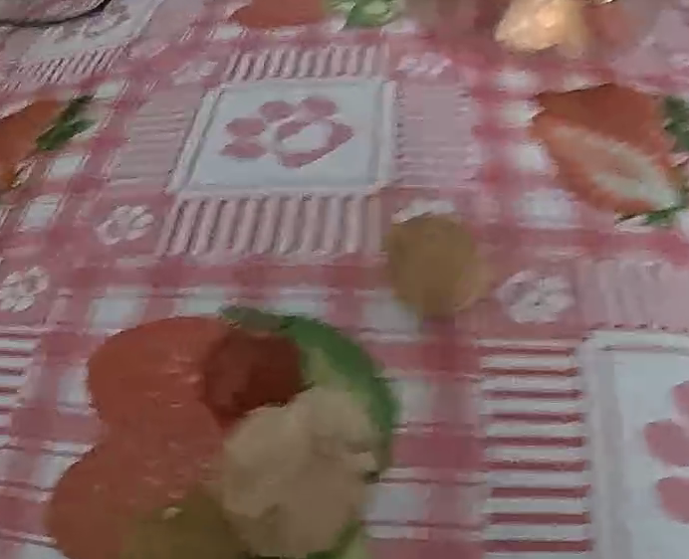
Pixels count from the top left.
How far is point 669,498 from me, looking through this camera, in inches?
4.9 in

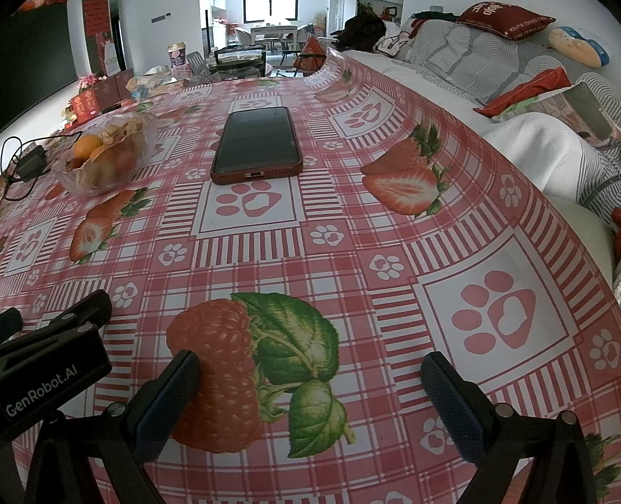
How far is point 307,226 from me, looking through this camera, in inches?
6.6 in

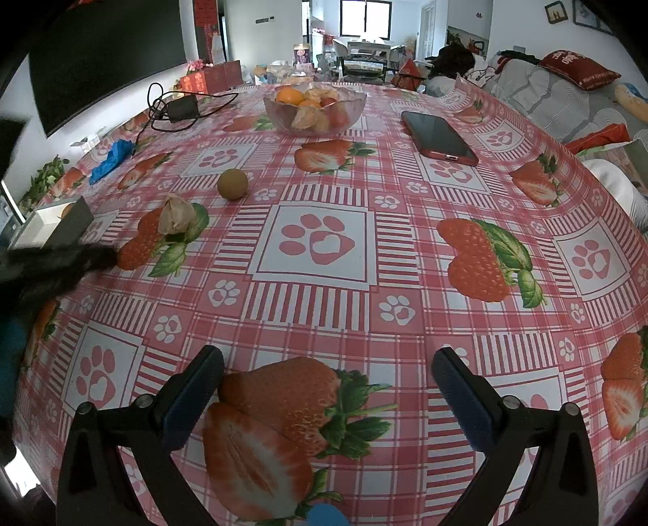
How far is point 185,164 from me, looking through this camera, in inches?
9.3 in

